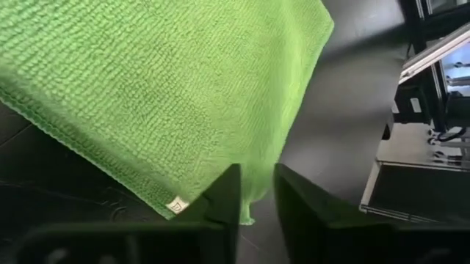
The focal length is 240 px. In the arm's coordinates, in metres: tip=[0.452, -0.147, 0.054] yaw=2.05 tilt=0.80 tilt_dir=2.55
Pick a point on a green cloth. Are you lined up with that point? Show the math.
Green cloth: pixel (160, 83)
Where the gripper would land if it went straight down: (202, 166)
Offset right in the image ~ -0.028 m
Offset up in the image ~ 0.046 m
Image right, in the arm's axes = (cos(yaw), sin(yaw)) = (cos(2.05), sin(2.05)) = (-0.461, 0.887)
Image up, in the arm's axes = (-sin(yaw), cos(yaw)) = (-0.887, -0.461)
Move = offset right * image right + offset up * image up = -0.028 * (-0.461, 0.887) + 0.046 * (-0.887, -0.461) = (-0.028, -0.046) m
New position = tip + move = (0.452, -0.147) + (-0.028, -0.046) = (0.424, -0.193) m
Length of the move = sqrt((-0.028)**2 + (-0.046)**2) = 0.054 m
Lined up (within 0.02 m)? 0.054 >= 0.02, so no
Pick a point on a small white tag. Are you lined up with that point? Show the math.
Small white tag: pixel (178, 202)
Where the gripper would land if it went straight down: (202, 166)
Offset right in the image ~ -0.018 m
Offset up in the image ~ -0.019 m
Image right, in the arm's axes = (cos(yaw), sin(yaw)) = (cos(2.05), sin(2.05)) = (-0.461, 0.887)
Image up, in the arm's axes = (-sin(yaw), cos(yaw)) = (-0.887, -0.461)
Move = offset right * image right + offset up * image up = -0.018 * (-0.461, 0.887) + (-0.019) * (-0.887, -0.461) = (0.025, -0.007) m
New position = tip + move = (0.452, -0.147) + (0.025, -0.007) = (0.477, -0.154) m
Length of the move = sqrt(0.025**2 + (-0.007)**2) = 0.026 m
Lined up (within 0.02 m)? 0.026 >= 0.02, so no
